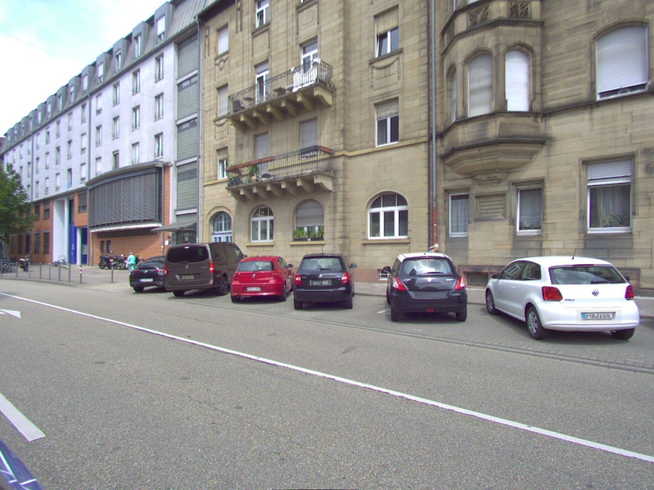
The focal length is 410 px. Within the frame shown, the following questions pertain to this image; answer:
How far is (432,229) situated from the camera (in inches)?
592

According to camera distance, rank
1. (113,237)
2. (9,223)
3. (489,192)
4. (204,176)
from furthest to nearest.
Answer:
1. (9,223)
2. (113,237)
3. (204,176)
4. (489,192)

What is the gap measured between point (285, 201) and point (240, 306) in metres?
8.34

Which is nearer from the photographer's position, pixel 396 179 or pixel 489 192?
pixel 489 192

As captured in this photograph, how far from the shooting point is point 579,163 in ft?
39.9

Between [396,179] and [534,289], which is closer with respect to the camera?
[534,289]

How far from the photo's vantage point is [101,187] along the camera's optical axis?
32.7m

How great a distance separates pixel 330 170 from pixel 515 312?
10943mm

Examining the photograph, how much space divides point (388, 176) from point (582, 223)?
6.85 metres

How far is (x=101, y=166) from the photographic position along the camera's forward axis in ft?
115

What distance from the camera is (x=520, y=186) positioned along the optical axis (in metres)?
13.4

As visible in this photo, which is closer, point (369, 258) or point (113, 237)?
point (369, 258)

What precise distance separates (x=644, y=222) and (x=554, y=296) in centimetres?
637

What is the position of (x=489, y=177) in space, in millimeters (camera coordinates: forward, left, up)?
(13549, -5354, 2176)

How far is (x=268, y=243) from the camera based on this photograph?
2021cm

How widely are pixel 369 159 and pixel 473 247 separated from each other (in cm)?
554

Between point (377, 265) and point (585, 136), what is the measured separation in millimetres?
8125

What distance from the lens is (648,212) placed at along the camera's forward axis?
1108 cm

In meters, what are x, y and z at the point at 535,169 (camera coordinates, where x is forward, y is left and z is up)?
(12.89, -6.52, 2.30)

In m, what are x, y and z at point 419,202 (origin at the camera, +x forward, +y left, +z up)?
(15.42, -3.48, 1.56)

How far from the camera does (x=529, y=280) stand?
7.97m

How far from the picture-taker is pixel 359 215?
17199 mm

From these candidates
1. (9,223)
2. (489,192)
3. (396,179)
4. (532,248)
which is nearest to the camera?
(532,248)
